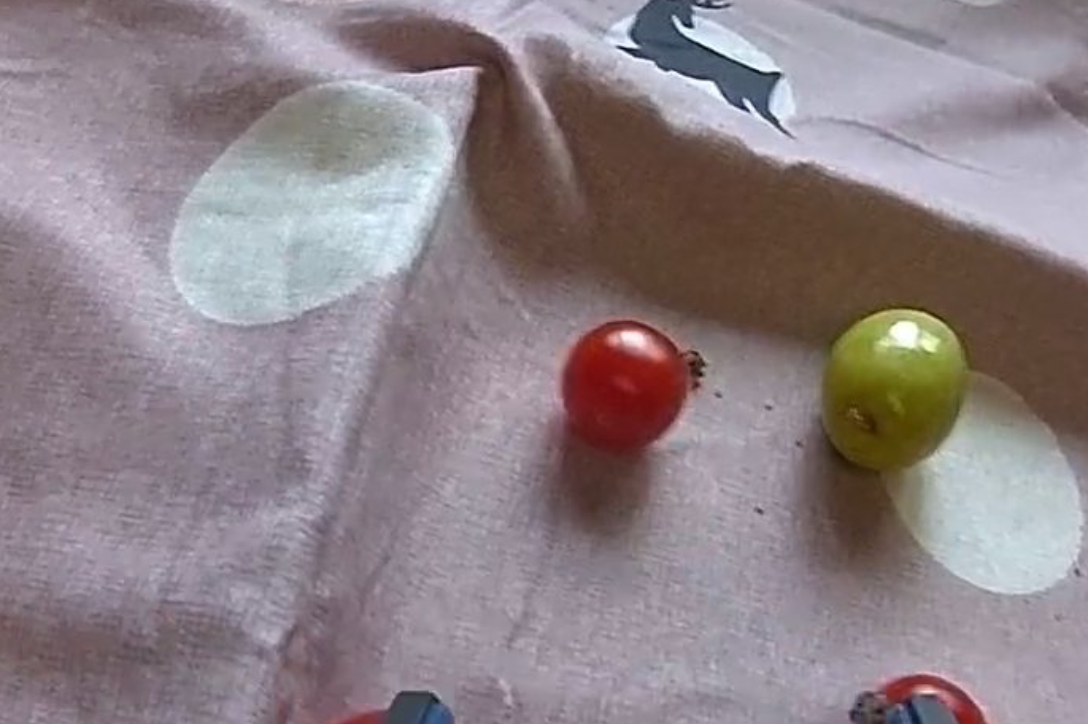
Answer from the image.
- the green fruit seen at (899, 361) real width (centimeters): 3.4
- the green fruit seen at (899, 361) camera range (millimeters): 215
